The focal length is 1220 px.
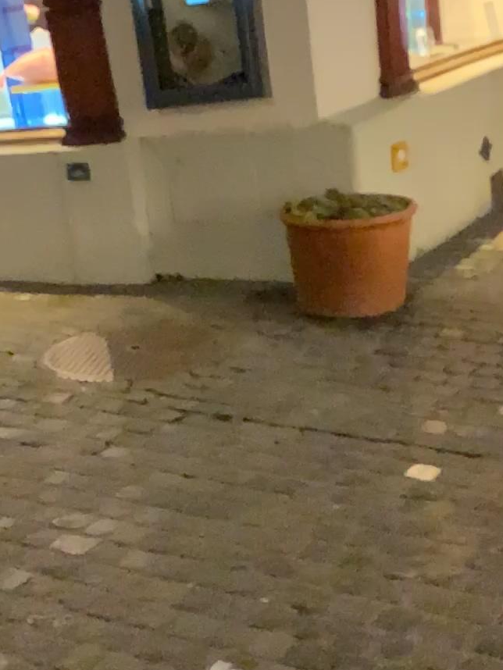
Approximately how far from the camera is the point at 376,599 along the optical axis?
2680 millimetres

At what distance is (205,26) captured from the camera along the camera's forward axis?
16.4ft

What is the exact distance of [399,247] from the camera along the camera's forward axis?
4728mm

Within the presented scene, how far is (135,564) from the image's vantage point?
114 inches

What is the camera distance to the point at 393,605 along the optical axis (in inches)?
104

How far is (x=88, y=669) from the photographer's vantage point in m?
2.48

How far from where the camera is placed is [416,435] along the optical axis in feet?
11.6

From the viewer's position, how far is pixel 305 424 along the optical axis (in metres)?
3.68

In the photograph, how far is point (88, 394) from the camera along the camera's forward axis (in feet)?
13.5
